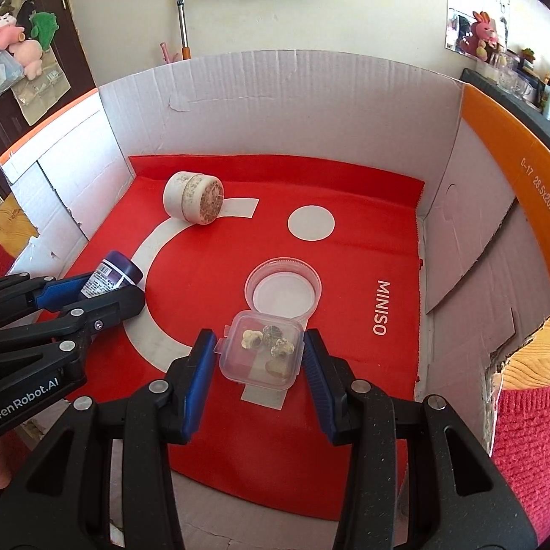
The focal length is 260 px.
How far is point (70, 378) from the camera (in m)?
0.075
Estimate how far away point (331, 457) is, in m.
0.090
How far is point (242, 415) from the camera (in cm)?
11.0
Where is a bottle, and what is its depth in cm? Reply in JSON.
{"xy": [113, 273], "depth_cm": 13.4}
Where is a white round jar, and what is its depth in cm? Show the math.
Pixel: (193, 197)
Opposite edges: (189, 222), (197, 173)
Size in pixels = √((197 - 189)² + (222 - 173)²) = 50 px
Actual size ≈ 3.3 cm
Distance from the camera = focal length · actual size / size in pixels = 260 · 3.3 / 50 = 17.2 cm
